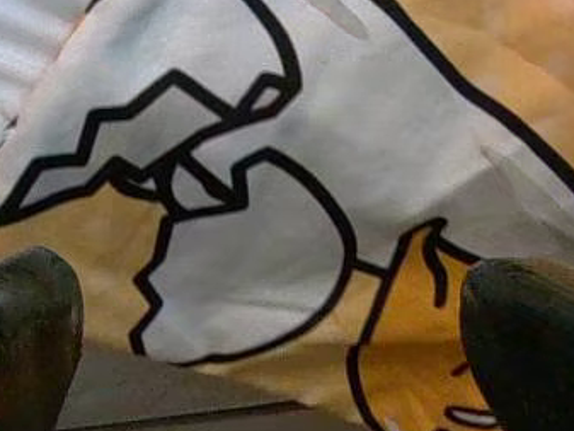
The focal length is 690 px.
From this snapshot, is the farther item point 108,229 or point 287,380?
point 287,380

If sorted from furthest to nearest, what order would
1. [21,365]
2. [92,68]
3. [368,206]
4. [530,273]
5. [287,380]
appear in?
[287,380], [368,206], [92,68], [530,273], [21,365]

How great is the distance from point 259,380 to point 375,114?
158 mm

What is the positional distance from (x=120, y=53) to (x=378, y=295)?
0.164 meters

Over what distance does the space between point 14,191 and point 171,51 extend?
0.080 meters

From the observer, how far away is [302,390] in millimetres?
371

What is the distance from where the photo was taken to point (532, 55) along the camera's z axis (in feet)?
0.955

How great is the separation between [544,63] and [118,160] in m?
0.177

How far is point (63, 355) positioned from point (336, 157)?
0.201m

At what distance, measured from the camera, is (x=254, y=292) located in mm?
316

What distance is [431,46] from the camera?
283 mm

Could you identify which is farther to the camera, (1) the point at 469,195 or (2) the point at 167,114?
(1) the point at 469,195

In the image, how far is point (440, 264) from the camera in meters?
0.327

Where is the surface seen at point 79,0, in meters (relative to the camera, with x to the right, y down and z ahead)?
(-0.083, -0.085, 0.266)

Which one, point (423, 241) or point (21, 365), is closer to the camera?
point (21, 365)

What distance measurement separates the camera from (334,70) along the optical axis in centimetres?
27.3

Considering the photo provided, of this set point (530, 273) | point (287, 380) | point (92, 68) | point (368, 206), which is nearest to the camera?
point (530, 273)

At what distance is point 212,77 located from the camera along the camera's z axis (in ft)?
0.860

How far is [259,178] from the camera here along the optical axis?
0.281 metres

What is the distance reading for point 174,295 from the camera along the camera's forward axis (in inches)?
12.12

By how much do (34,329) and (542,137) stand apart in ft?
0.863

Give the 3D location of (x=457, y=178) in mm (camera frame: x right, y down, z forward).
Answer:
(71, -16, 300)

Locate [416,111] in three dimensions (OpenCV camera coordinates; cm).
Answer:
(5.2, -4.2, 28.6)
